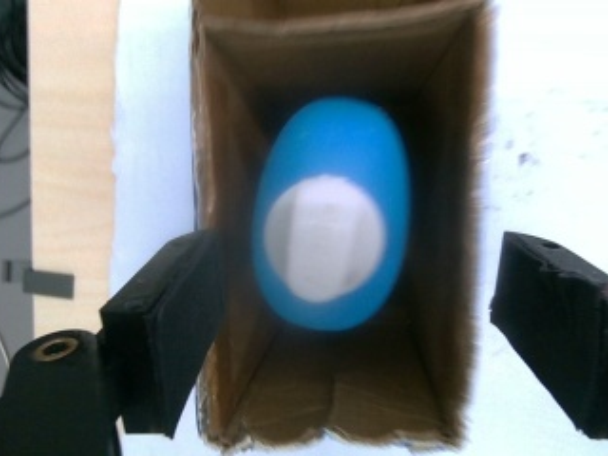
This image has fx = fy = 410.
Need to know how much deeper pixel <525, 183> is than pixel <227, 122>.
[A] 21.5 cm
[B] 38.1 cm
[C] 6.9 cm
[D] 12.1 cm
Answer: D
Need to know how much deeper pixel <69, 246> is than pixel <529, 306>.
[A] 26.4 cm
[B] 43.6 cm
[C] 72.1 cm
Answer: A
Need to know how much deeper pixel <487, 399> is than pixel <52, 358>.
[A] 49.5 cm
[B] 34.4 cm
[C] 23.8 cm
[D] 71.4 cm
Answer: C
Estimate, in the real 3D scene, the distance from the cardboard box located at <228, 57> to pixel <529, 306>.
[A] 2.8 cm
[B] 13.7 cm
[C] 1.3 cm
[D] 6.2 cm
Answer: B
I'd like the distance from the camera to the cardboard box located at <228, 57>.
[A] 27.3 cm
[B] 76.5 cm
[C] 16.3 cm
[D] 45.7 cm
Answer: C
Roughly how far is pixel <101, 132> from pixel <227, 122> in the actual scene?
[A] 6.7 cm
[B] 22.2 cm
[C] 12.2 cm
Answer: B
